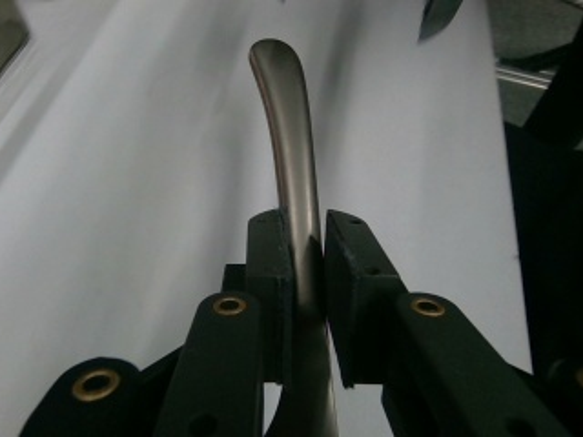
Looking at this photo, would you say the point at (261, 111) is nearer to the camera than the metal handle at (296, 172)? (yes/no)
No.
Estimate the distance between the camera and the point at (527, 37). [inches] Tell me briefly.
The point at (527, 37) sits 51.3 inches from the camera.
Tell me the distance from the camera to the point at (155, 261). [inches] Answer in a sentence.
From where the picture was taken, the point at (155, 261) is about 6.3 inches away.
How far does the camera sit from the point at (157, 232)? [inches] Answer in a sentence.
The estimated depth of the point at (157, 232) from the camera is 6.5 inches.
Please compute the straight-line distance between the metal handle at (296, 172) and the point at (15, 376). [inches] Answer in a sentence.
A string stretched from the metal handle at (296, 172) to the point at (15, 376) would measure 4.8 inches.
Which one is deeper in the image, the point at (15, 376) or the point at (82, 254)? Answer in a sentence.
In this photo, of the point at (82, 254) and the point at (15, 376), the more distant one is the point at (82, 254).
